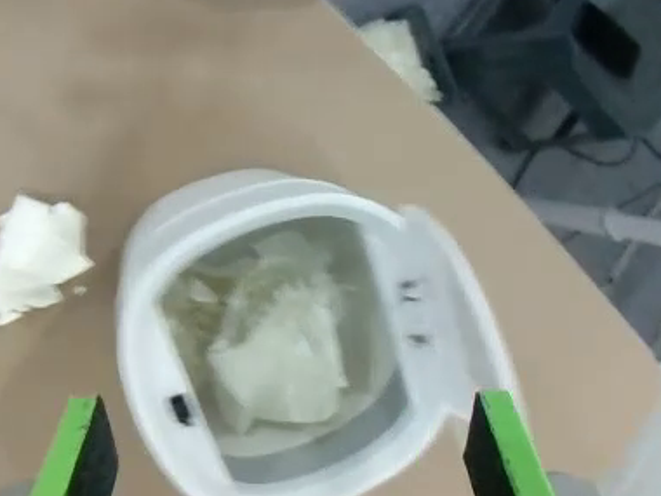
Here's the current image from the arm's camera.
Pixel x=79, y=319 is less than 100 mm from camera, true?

No

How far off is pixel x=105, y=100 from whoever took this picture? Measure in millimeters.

Roughly 325 mm.

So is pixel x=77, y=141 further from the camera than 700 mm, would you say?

No

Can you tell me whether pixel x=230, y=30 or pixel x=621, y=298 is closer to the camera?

The nearer one is pixel x=230, y=30.

